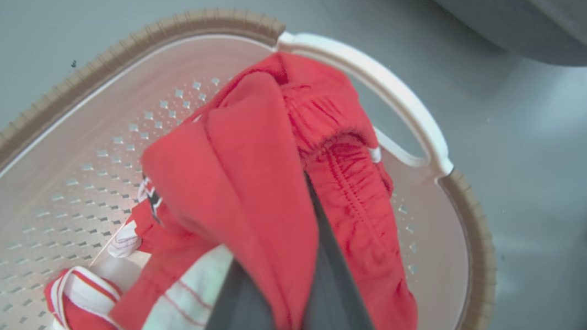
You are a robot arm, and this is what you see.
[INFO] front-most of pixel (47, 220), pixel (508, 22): pixel (47, 220)
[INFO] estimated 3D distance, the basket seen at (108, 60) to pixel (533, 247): 444 mm
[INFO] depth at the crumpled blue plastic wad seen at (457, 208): no crumpled blue plastic wad visible
